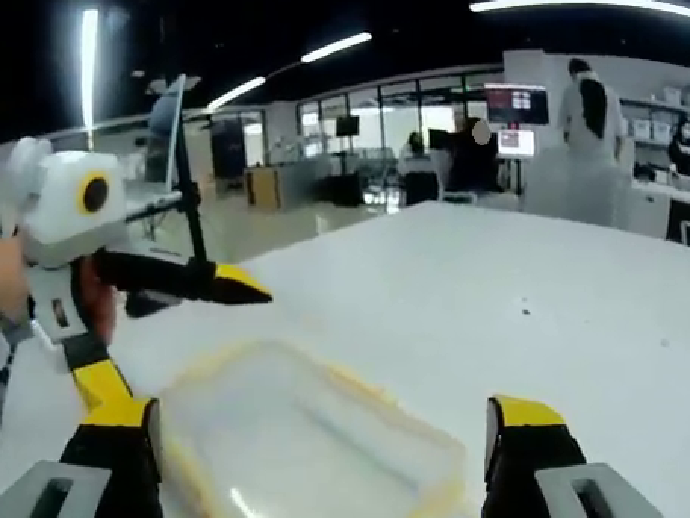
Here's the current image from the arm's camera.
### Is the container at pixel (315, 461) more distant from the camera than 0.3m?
no

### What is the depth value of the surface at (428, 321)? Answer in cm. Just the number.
38.1

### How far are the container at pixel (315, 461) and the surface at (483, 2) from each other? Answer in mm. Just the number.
4119

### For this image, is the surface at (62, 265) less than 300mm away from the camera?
yes

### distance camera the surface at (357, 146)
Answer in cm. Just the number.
540.5

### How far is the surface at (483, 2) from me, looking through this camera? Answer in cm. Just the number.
248.7

